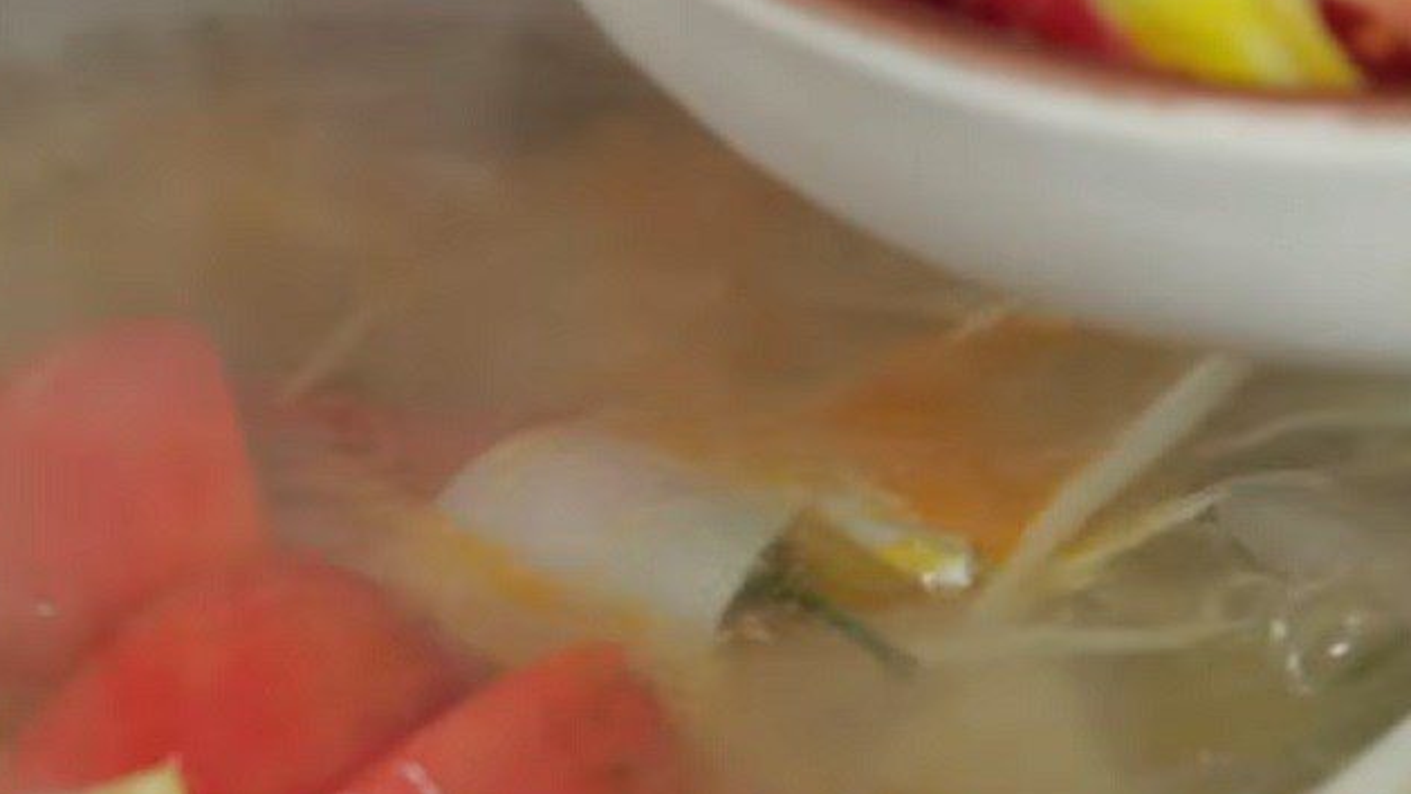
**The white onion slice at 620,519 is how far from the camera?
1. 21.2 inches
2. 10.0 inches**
1.

